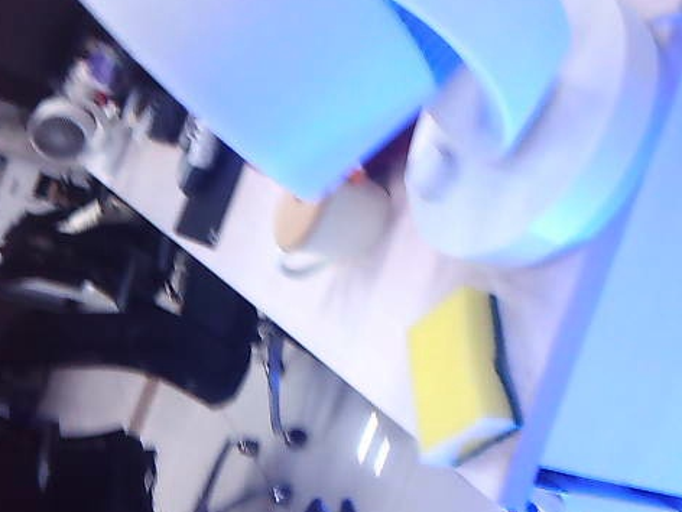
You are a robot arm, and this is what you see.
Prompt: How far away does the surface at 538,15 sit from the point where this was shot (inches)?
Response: 11.9in

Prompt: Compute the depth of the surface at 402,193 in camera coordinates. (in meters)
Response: 0.621m

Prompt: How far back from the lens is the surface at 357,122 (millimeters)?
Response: 318mm

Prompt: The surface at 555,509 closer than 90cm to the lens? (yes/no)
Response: yes

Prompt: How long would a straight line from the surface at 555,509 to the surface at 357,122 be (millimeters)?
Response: 300mm

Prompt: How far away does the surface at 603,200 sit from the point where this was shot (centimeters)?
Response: 37.7cm

